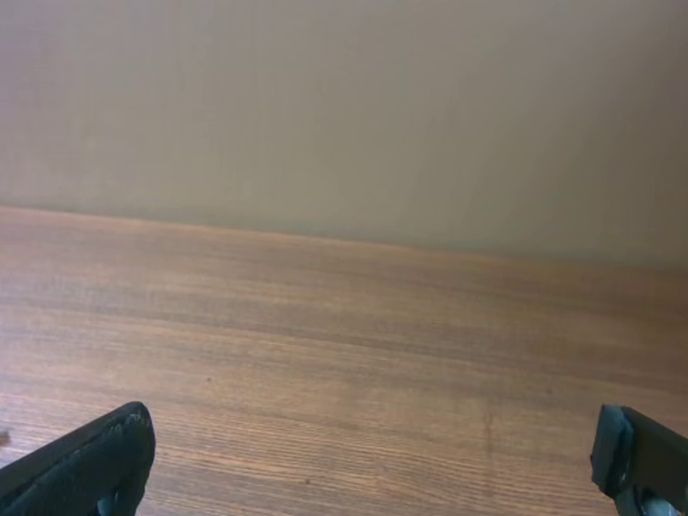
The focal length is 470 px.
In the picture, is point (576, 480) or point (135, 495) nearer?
point (135, 495)

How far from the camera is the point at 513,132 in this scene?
547mm

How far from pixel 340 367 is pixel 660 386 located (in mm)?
275

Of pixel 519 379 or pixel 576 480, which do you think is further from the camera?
pixel 519 379

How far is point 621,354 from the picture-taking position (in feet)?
1.359

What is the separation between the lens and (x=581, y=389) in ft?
1.227

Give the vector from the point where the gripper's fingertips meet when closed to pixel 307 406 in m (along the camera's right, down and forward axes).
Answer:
(-0.034, 0.078, 0.262)

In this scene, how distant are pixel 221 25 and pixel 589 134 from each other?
17.92 inches

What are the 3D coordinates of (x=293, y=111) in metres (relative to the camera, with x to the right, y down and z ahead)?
(-0.062, -0.183, 0.585)

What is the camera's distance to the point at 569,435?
12.98 inches

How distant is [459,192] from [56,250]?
500 mm

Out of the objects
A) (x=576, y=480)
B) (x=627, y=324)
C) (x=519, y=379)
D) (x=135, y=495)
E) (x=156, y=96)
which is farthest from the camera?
(x=156, y=96)

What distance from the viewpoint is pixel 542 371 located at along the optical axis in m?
0.392

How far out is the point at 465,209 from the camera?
599 millimetres

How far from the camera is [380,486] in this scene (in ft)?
0.961

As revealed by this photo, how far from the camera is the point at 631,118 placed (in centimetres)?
51.5

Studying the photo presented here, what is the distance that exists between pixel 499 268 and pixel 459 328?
0.499 feet

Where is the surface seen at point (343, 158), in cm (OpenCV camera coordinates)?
(0.0, -12.8, 59.9)

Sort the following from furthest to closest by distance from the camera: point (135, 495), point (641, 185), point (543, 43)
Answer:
point (641, 185) → point (543, 43) → point (135, 495)

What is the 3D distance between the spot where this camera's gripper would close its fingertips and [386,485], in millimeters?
229

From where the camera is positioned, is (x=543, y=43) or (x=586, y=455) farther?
(x=543, y=43)

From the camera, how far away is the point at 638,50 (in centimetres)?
48.6

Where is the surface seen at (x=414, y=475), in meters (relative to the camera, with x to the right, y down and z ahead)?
(0.047, 0.142, 0.300)

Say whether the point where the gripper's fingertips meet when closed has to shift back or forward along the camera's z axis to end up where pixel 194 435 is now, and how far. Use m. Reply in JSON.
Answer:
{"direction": "forward", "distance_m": 0.236}

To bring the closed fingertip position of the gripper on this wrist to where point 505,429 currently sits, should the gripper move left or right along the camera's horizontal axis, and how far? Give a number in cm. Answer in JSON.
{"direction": "right", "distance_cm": 11.2}

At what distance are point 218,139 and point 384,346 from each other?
1.195 ft

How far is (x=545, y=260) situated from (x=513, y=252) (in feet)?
0.136
